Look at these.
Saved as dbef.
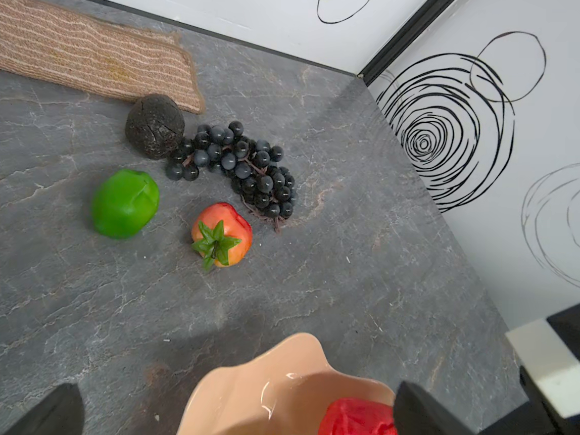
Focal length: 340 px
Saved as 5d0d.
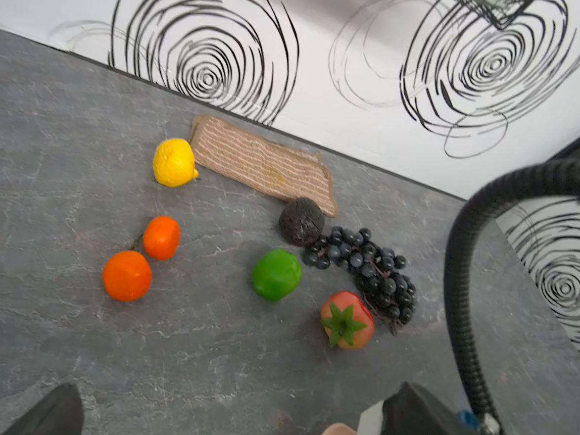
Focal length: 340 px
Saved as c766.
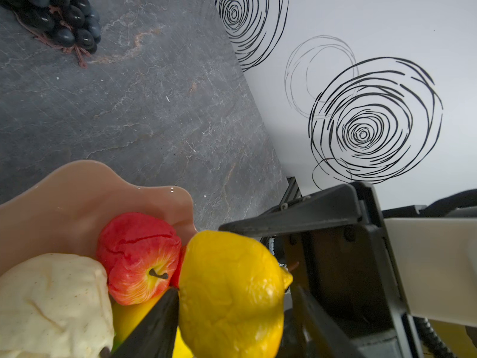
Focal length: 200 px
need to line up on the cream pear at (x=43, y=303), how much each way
Left: 113 millimeters; down: 24 millimeters.
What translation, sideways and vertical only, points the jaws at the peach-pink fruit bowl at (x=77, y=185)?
Left: 126 millimeters; up: 14 millimeters.
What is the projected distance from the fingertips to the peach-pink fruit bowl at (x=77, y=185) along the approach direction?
81 millimeters.
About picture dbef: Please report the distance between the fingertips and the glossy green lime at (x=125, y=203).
214 millimeters.
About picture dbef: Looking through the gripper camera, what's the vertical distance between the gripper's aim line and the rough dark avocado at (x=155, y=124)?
Up: 5 millimeters.
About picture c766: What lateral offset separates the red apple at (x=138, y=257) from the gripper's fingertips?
Left: 76 millimeters.
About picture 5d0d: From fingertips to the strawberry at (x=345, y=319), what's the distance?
303 millimeters.
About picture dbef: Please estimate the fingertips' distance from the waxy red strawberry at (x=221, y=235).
217 millimeters.
